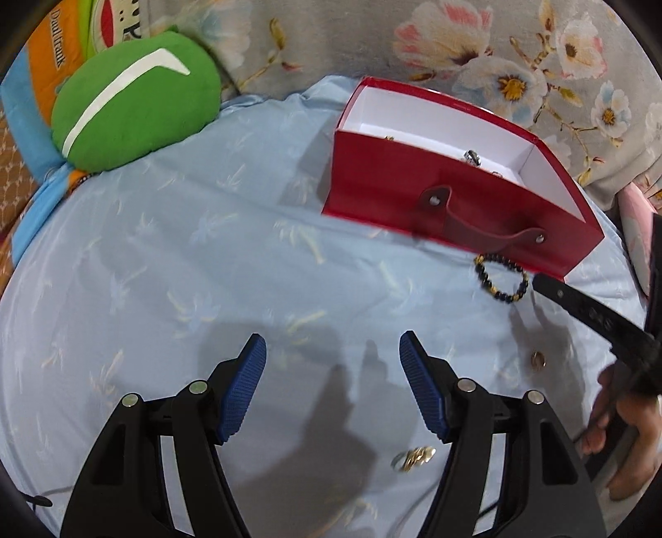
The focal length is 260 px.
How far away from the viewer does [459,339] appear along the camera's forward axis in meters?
0.17

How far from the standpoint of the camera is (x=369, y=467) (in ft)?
0.38

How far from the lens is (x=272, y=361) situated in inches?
6.03

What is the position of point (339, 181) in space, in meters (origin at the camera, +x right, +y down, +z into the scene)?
(0.007, -0.077, 0.218)

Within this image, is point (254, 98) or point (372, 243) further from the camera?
point (254, 98)

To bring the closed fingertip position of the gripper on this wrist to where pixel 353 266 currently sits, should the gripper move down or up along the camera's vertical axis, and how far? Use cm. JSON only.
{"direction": "up", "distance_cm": 3.6}

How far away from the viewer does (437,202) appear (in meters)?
0.21

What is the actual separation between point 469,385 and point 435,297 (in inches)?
5.20

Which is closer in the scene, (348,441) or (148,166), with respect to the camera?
(348,441)

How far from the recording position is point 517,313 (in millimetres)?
193

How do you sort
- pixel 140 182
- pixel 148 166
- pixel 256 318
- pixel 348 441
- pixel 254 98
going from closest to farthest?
pixel 348 441 < pixel 256 318 < pixel 140 182 < pixel 148 166 < pixel 254 98

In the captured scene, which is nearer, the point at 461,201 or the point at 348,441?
the point at 348,441

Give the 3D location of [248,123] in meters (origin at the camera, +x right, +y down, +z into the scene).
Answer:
(-0.135, -0.238, 0.353)

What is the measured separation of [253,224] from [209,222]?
46 millimetres

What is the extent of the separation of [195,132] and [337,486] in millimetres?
522

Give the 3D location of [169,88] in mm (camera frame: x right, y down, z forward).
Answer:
(-279, -312, 291)

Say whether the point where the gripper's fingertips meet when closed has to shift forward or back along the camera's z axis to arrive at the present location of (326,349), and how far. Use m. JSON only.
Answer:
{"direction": "forward", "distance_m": 0.032}

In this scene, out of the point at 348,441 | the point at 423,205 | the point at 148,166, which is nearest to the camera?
the point at 348,441

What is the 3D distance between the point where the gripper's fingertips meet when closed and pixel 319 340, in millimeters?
38

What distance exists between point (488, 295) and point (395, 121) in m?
0.32

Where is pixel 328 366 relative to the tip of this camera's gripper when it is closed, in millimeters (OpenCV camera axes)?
(-1, 28, 24)

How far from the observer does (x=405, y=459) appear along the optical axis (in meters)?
0.12

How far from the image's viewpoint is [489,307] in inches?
7.69

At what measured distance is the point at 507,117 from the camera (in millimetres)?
386

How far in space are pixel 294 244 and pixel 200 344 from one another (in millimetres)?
109

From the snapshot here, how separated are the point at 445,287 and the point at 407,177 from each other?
9.9 centimetres

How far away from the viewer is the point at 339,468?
0.375 ft
